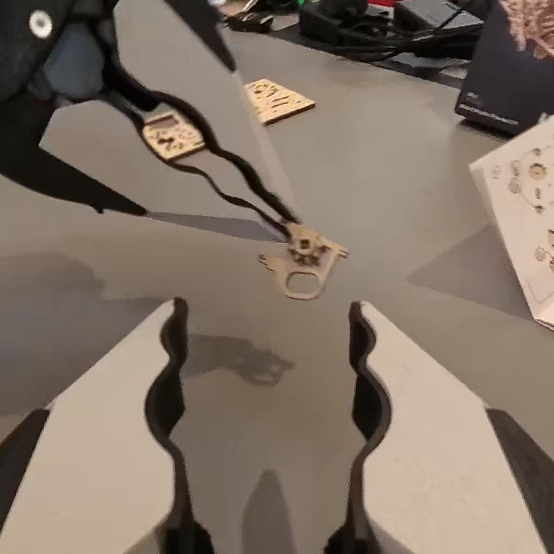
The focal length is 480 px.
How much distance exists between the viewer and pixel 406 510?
68mm

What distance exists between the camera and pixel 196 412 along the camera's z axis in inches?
9.15

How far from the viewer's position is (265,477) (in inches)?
7.95

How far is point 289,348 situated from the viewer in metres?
0.262

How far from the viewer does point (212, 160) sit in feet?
1.462

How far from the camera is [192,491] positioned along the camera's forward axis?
0.199 m

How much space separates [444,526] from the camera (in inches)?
2.58

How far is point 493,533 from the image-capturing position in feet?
0.211
